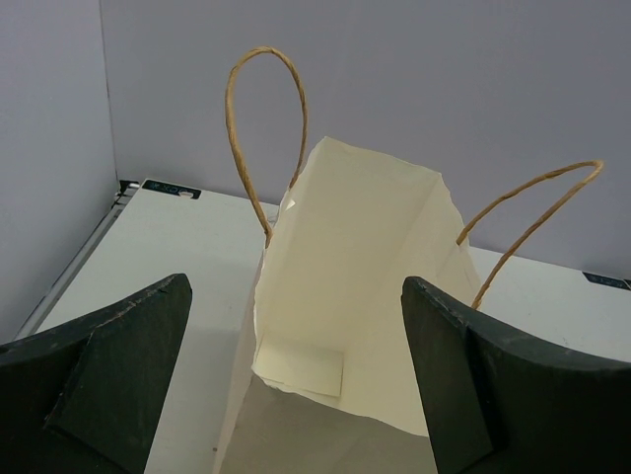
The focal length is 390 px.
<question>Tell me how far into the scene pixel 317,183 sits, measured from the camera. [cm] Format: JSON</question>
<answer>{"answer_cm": 38.6}</answer>
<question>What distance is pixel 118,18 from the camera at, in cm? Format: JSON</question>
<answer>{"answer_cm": 58.7}</answer>
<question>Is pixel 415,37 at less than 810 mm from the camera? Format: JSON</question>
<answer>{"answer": true}</answer>
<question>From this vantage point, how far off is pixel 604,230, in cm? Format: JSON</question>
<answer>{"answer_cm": 82.0}</answer>
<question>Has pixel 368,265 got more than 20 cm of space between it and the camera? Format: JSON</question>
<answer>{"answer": true}</answer>
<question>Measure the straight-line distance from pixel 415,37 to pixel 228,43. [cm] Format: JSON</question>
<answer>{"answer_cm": 29.5}</answer>
